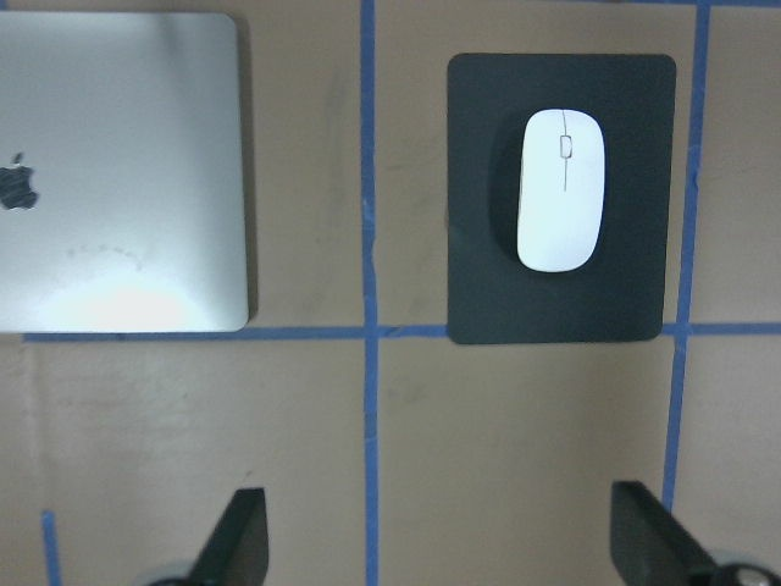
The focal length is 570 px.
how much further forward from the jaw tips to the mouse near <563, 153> 24.1 cm
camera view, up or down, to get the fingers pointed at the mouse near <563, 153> up
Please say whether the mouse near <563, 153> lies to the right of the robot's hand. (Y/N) Y
